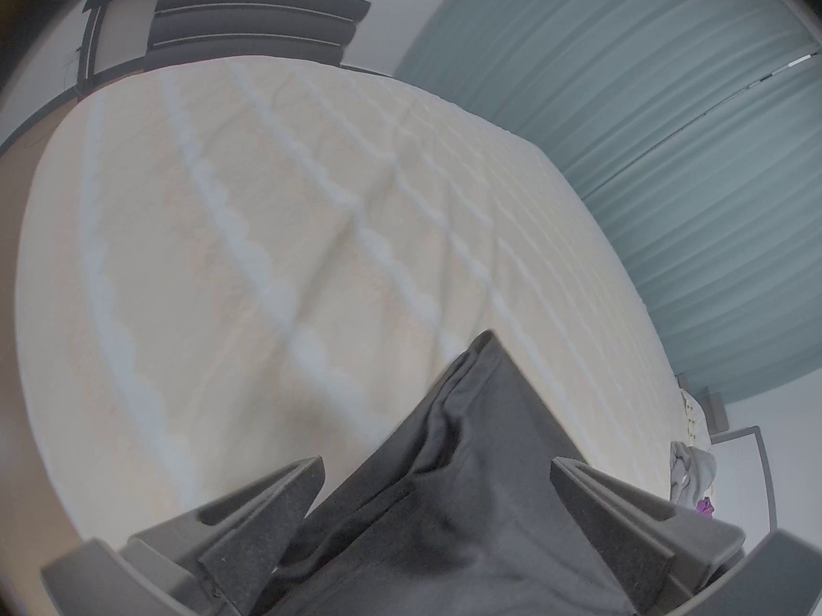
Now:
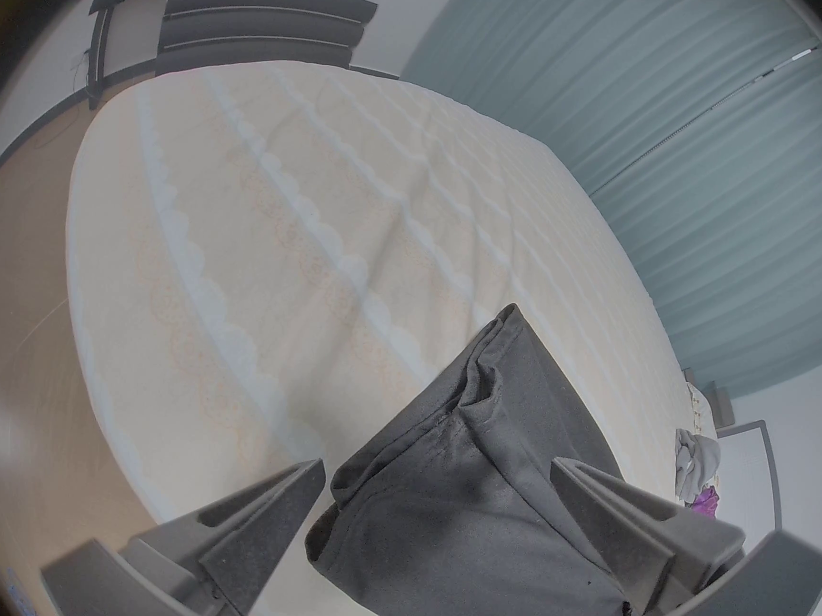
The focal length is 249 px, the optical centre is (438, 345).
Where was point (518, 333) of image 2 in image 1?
[496, 367]
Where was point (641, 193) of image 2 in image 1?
[635, 196]
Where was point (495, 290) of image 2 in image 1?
[469, 312]
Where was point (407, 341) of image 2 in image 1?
[347, 387]
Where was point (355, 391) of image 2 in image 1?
[278, 455]
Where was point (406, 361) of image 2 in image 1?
[345, 413]
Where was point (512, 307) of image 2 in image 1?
[489, 334]
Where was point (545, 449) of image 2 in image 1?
[526, 495]
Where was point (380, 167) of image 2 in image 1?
[336, 168]
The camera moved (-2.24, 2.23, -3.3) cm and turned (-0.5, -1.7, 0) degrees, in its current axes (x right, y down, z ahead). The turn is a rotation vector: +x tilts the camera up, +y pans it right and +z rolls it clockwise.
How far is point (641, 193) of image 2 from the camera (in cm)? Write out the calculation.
Same point in image 1: (635, 196)
Lens distortion: too large to triangulate
Estimated depth ≈ 97.8 cm
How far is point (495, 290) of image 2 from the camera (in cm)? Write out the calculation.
Same point in image 1: (469, 312)
Lens distortion: small
With the camera's turn undone = (469, 312) rotated by (0.5, 1.7, 0) degrees = (477, 310)
Parallax in y = 310 - 290 = 20 px
Pixels from centre = 310 - 345 = -35 px
Depth = (focal length * move down - pixels from centre * move ahead) / parallax = (249 * 2.23 - (-35) * (-3.3)) / 20 = (555.27 - 115.5) / 20 = 439.77 / 20 = 22.0 cm
